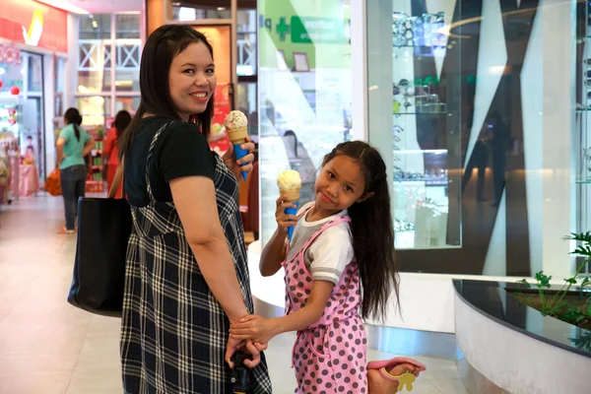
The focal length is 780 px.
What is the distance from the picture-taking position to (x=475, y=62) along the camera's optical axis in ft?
16.5

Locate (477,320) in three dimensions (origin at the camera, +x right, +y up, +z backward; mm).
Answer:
(857, -583, -3680)

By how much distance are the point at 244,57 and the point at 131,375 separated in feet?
40.4

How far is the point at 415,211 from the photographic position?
5.21 metres

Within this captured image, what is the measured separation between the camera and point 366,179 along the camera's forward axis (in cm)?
215

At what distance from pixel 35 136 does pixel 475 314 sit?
18.2 m

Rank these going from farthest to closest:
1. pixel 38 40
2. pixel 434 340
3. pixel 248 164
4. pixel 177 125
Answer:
pixel 38 40 → pixel 434 340 → pixel 248 164 → pixel 177 125

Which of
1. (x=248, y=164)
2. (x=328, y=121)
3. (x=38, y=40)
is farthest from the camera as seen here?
(x=38, y=40)

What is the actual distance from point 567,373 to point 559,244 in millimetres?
2377

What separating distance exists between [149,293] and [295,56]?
4220mm

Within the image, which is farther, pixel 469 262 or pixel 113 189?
pixel 469 262

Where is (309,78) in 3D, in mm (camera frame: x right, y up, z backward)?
(107, 886, -5820)

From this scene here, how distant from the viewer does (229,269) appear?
1.79 meters

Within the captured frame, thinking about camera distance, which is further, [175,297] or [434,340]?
[434,340]

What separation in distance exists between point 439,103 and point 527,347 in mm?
2324

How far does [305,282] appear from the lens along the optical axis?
85.5 inches

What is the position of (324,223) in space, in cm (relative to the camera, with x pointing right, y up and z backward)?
(8, -7, -218)

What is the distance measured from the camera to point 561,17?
193 inches

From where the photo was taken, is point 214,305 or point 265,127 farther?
point 265,127

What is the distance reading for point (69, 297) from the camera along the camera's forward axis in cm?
204

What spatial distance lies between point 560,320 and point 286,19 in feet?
11.3

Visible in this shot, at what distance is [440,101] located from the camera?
16.6ft

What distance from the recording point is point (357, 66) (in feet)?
16.3
